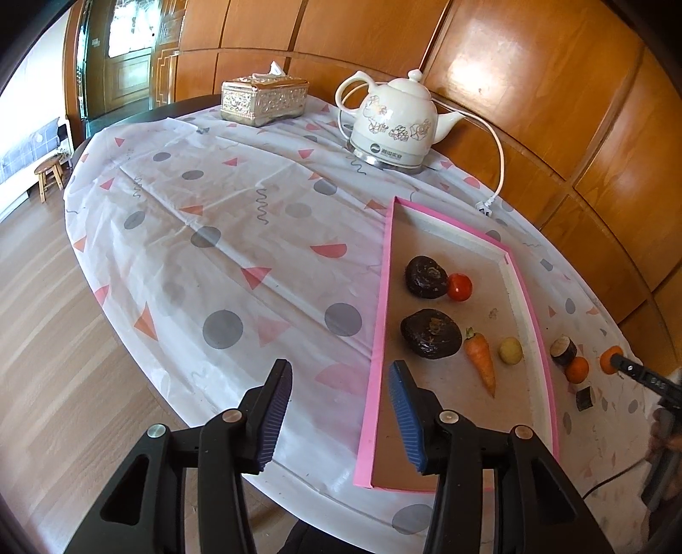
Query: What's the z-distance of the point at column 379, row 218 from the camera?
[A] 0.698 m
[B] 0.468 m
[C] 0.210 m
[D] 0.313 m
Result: D
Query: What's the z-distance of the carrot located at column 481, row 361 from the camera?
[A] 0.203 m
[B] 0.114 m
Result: A
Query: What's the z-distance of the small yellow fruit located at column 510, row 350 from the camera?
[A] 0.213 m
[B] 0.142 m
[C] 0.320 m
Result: A
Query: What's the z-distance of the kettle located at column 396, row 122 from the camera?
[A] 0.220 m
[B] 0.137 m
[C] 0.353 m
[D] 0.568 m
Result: C
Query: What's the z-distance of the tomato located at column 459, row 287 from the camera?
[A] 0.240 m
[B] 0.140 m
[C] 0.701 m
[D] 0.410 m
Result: A
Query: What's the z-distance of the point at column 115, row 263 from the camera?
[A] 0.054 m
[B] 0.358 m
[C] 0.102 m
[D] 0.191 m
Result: D
